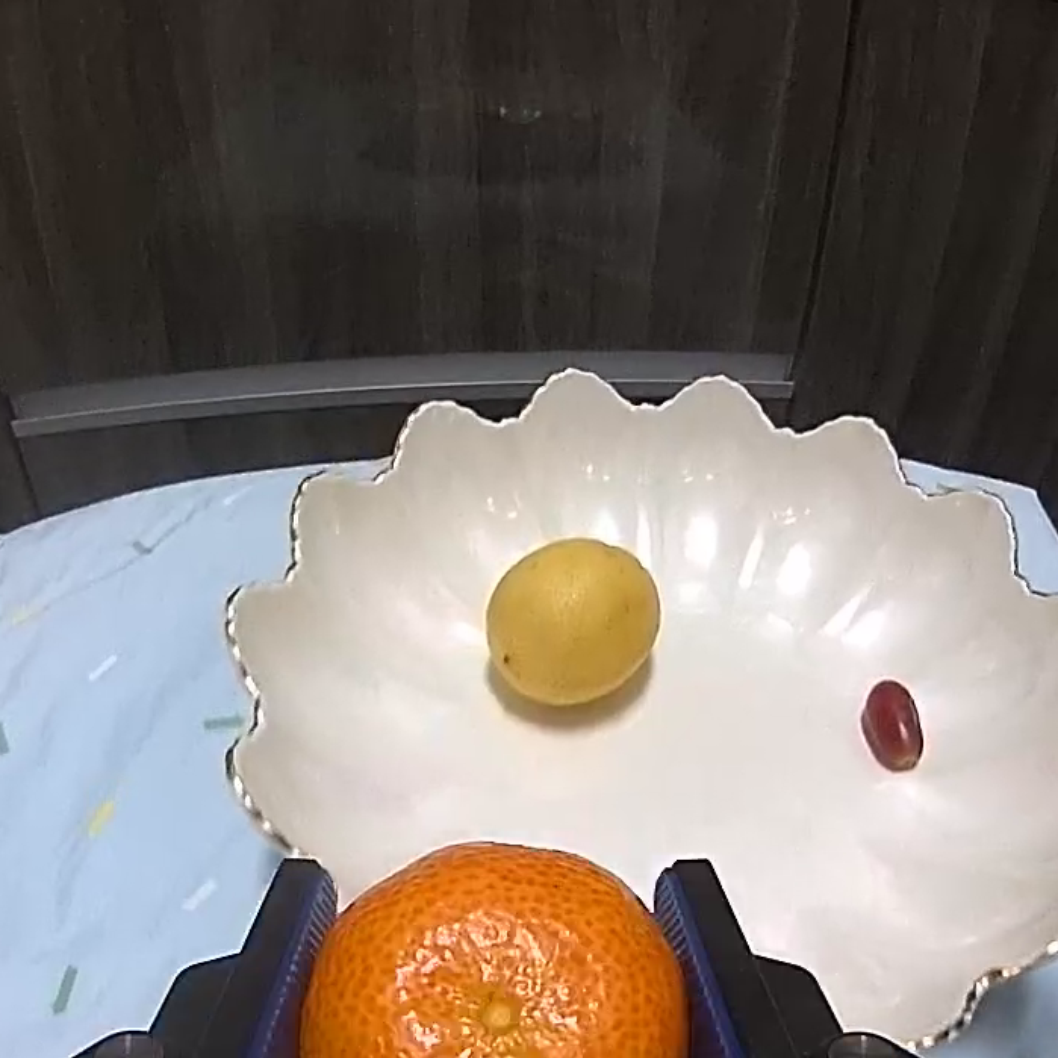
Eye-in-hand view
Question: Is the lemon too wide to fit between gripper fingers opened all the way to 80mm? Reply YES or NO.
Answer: NO.

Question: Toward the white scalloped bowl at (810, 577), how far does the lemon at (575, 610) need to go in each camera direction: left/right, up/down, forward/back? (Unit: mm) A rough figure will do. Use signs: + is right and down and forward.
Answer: [100, -16, 59]

